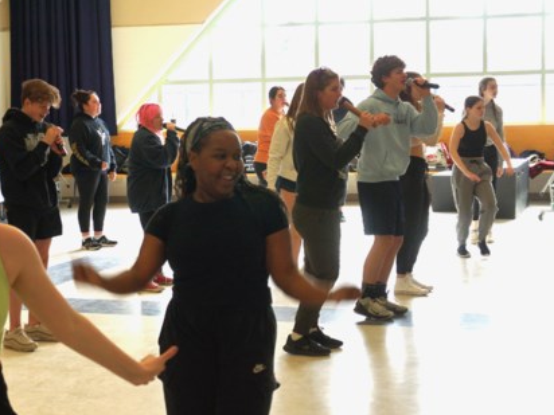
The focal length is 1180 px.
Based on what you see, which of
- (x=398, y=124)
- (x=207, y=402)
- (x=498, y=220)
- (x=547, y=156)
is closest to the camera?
(x=207, y=402)

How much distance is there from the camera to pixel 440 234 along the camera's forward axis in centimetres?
1159

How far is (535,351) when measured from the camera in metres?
6.34

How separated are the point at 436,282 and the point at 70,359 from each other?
3345 millimetres

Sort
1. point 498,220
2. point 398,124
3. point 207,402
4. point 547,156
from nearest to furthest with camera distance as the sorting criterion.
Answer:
point 207,402, point 398,124, point 498,220, point 547,156

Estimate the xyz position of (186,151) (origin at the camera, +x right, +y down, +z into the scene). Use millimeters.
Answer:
(-258, -160, 3354)

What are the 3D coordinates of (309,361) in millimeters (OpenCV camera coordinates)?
(170, 799, 6088)

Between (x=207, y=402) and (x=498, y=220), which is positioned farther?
(x=498, y=220)

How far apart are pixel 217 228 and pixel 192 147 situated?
0.81 ft

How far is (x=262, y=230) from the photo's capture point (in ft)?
10.9

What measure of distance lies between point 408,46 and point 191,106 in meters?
3.10

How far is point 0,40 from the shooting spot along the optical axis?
15680 mm

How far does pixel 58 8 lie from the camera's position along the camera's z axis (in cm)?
1558

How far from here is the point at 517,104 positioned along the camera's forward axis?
15718 mm

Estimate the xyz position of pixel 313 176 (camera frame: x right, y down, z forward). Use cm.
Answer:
(19, -16, 602)

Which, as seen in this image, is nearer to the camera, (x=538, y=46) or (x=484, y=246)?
(x=484, y=246)

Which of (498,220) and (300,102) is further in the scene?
(498,220)

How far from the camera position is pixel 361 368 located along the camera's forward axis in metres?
5.94

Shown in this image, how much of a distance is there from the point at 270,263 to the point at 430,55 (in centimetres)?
1281

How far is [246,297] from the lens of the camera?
329 cm

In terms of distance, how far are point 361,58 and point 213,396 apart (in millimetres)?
12922

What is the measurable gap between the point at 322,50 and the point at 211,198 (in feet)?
42.5

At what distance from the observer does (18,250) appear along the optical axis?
2.38 meters
